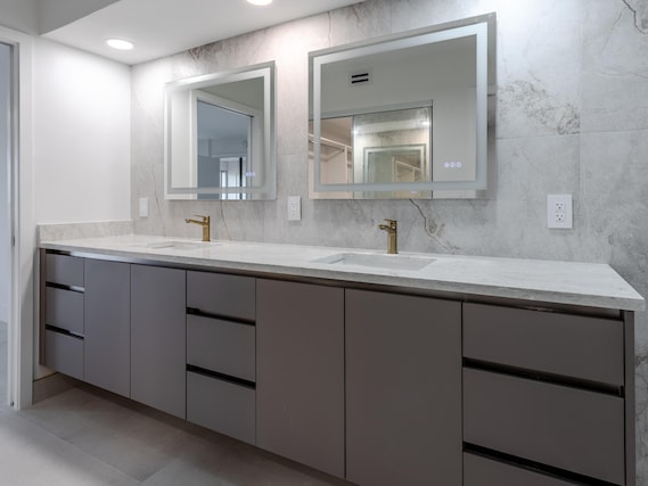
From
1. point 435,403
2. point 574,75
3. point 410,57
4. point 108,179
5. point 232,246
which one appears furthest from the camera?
point 108,179

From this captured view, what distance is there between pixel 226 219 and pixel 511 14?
171cm

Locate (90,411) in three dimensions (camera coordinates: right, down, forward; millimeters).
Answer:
(-1268, 916, 2298)

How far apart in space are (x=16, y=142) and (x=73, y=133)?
1.04ft

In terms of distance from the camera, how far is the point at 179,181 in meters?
2.61

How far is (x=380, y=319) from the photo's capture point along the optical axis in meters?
1.32

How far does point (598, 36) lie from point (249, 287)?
1.55m

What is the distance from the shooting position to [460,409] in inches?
47.0

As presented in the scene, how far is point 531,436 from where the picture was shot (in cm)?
110

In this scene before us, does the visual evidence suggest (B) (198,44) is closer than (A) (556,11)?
No

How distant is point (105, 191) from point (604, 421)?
280 cm

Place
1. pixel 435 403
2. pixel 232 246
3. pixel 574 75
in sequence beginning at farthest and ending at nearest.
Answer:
pixel 232 246 → pixel 574 75 → pixel 435 403

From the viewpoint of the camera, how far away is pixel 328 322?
141cm

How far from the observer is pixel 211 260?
166 cm

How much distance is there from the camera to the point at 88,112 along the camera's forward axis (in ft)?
8.55

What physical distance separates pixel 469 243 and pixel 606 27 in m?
0.90

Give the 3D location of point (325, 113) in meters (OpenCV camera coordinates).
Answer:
(0.01, -0.63, 2.04)

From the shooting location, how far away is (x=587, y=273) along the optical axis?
1.30 meters

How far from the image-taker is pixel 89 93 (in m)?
2.61

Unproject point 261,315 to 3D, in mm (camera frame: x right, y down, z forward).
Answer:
(-232, 270, 1561)

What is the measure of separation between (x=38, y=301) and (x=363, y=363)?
2.04m

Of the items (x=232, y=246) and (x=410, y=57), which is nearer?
(x=410, y=57)

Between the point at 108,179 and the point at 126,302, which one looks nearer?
the point at 126,302
